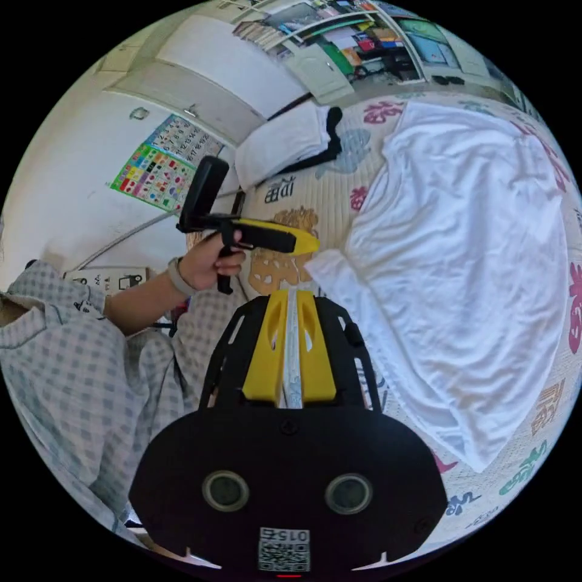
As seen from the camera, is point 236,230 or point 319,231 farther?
point 319,231

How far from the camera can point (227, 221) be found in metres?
0.183

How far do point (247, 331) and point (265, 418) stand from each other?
0.149ft

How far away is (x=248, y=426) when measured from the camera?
0.043 metres

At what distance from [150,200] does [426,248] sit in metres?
1.786

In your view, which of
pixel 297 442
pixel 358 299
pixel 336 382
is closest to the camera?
pixel 297 442

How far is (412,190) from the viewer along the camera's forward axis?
216mm

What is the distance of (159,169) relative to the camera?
3.367ft

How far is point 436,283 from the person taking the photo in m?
0.182

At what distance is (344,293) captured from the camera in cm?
27.1

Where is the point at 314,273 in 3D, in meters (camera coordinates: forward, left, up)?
(0.312, -0.048, 0.039)

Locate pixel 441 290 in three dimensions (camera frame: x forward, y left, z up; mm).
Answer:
(177, -209, 5)

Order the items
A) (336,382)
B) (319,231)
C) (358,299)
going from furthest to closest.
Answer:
(319,231) > (358,299) > (336,382)

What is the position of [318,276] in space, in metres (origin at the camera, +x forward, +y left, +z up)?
(0.306, -0.055, 0.032)

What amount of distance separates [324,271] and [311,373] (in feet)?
0.828

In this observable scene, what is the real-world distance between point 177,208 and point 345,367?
1.770m

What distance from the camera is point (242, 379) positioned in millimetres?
63

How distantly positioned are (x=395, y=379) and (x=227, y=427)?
0.803 feet

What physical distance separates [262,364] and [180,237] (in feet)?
5.483

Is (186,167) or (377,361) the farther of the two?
(186,167)

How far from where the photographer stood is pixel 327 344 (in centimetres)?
7.8

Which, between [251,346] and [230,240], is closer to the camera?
[251,346]

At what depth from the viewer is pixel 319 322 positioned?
91 mm
